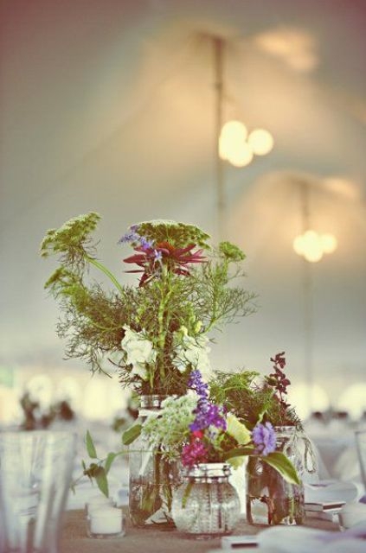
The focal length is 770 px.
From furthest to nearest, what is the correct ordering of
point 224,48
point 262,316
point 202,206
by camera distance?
point 262,316 → point 202,206 → point 224,48

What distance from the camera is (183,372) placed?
1.27 m

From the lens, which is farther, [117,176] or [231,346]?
[231,346]

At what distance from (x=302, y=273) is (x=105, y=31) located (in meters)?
4.85

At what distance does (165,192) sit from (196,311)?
5.66 m

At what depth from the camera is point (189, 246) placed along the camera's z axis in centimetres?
130

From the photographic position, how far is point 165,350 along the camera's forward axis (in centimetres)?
126

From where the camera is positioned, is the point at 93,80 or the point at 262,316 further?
the point at 262,316

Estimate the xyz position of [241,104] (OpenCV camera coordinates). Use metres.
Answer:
(0.52, -1.51, 6.77)

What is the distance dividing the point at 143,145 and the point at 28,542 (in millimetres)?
6014

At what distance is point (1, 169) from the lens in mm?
5625

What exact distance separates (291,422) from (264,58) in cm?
485

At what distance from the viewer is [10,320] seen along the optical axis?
7430mm

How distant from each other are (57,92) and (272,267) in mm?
4442

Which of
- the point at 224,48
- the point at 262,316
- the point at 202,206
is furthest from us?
the point at 262,316

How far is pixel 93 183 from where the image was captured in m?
6.63

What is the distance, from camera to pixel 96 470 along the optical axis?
1127 millimetres

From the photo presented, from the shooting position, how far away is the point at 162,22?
522cm

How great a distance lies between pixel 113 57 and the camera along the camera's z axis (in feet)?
16.8

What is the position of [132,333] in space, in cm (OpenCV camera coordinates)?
(-8, 9, 124)

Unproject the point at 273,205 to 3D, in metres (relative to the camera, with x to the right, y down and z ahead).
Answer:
(1.04, -0.81, 8.81)

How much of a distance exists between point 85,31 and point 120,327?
3796mm

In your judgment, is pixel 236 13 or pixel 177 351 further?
pixel 236 13
